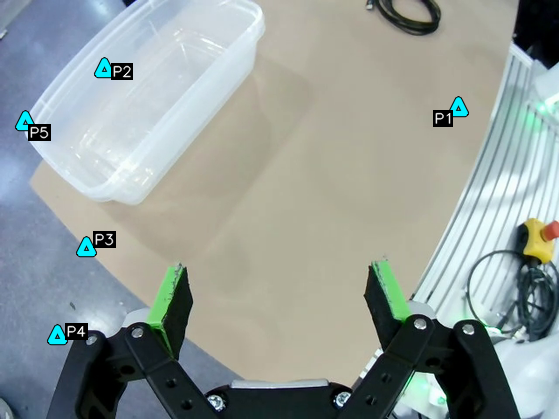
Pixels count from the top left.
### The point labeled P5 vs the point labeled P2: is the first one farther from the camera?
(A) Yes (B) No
A

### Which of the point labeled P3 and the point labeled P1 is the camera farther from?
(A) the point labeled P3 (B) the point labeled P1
B

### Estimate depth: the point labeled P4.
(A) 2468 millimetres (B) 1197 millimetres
B

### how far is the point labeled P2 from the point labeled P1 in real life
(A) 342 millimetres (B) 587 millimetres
B

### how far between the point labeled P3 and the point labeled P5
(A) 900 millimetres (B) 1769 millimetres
B

